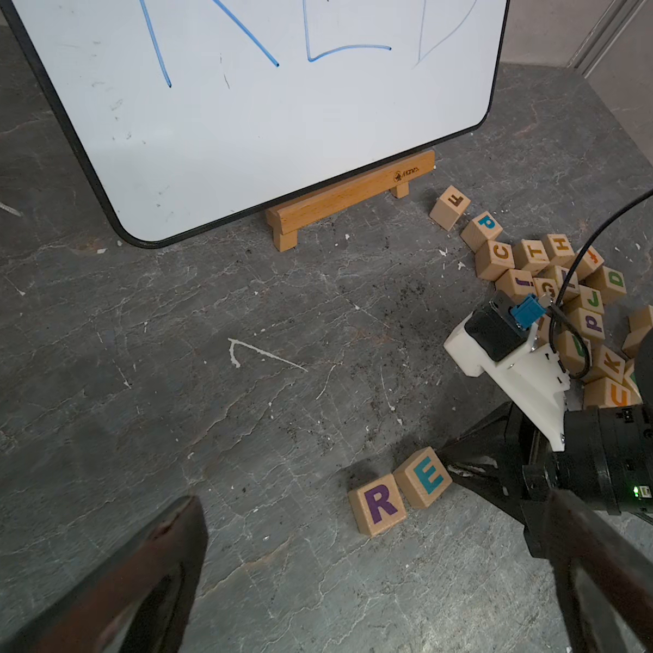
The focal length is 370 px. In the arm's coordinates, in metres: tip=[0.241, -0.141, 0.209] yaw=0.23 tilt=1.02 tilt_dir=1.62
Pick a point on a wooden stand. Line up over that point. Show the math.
Wooden stand: at (290, 216)
Spot straight below the gripper: (295, 531)
Gap right in the image ≈ -0.034 m
Gap up in the image ≈ 0.214 m
Image right, in the arm's axes = (cos(yaw), sin(yaw)) = (cos(0.23), sin(0.23)) = (0.974, 0.228)
Image up, in the arm's axes = (-sin(yaw), cos(yaw)) = (-0.228, 0.974)
Move = gap right * image right + gap up * image up = -0.034 * (0.974, 0.228) + 0.214 * (-0.228, 0.974) = (-0.082, 0.201) m
New position = tip + move = (0.241, -0.141) + (-0.082, 0.201) = (0.159, 0.060) m
Distance to move = sqrt((-0.082)^2 + 0.201^2) = 0.217 m
Lined up to begin with (within 0.02 m)? 0.217 >= 0.02, so no
